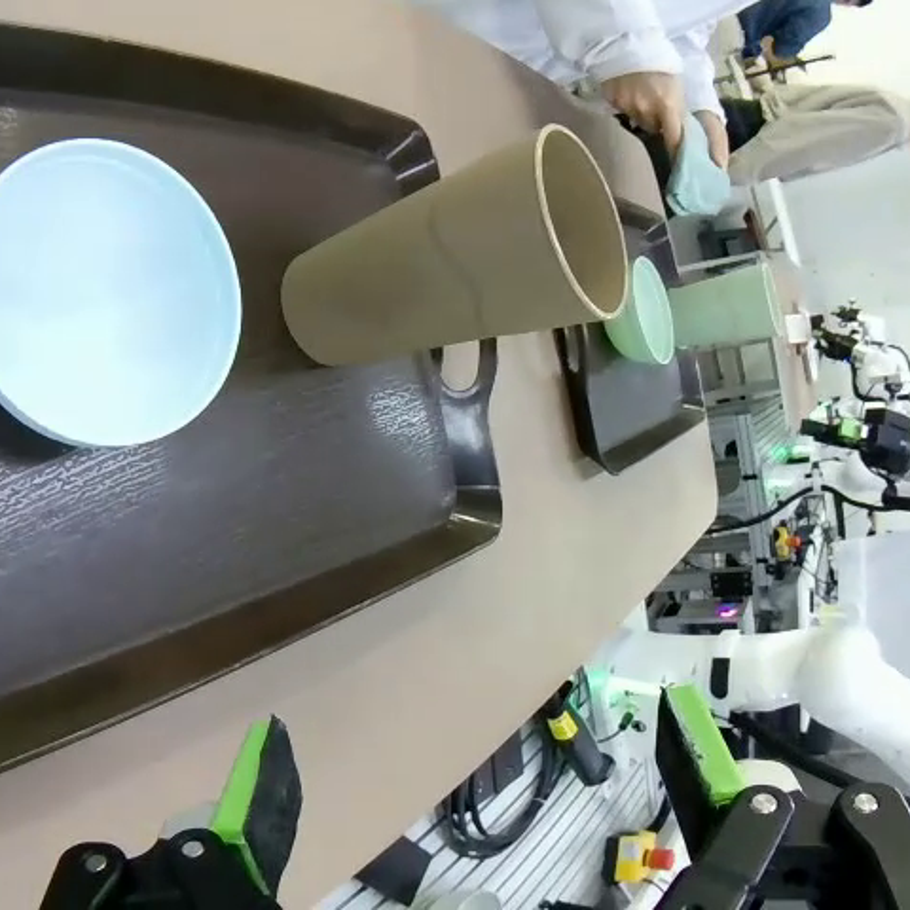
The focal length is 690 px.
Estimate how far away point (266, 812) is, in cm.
10.9
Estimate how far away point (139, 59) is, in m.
0.274
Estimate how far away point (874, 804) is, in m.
0.080
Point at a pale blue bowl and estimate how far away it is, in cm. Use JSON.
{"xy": [93, 275], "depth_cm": 23.9}
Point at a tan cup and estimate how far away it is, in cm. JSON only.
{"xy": [507, 247], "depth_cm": 27.6}
